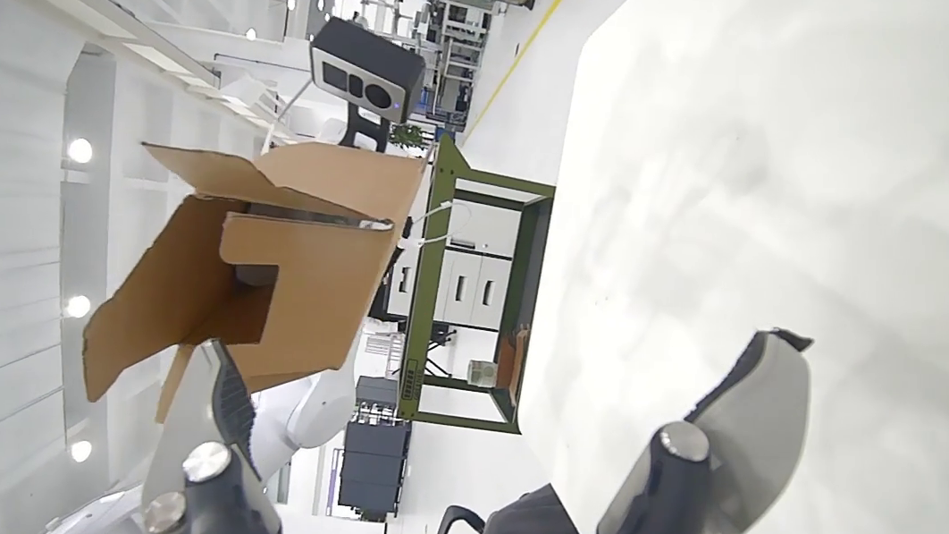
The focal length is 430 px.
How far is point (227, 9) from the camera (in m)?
5.023
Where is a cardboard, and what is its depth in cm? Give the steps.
Pixel: (297, 326)
Edges: (151, 246), (363, 316)
Size in pixels = sqrt((363 - 151)^2 + (316 - 246)^2) = 223 px
Physical size ≈ 8.2 cm
Distance = focal length * physical size / size in pixels = 430 * 8.2 / 223 = 15.8 cm
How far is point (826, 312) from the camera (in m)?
0.216
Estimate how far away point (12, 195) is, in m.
3.418
